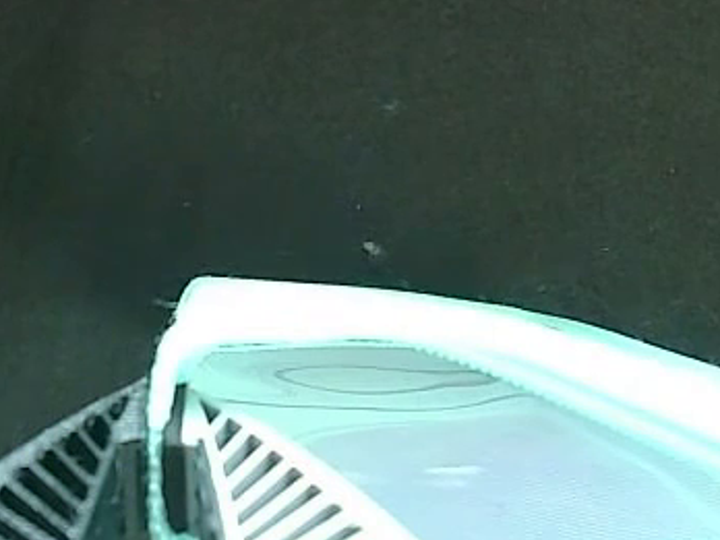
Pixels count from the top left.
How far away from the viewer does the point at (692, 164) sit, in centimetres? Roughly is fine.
Close to 30 cm.
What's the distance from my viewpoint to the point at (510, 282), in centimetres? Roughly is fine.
About 29 cm.
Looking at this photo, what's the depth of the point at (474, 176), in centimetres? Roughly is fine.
The depth is 30 cm.
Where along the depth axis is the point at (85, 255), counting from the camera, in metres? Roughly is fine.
Around 0.28 m.
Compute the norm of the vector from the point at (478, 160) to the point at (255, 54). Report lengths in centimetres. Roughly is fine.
roughly 8 cm
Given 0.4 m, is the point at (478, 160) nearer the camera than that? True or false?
True.
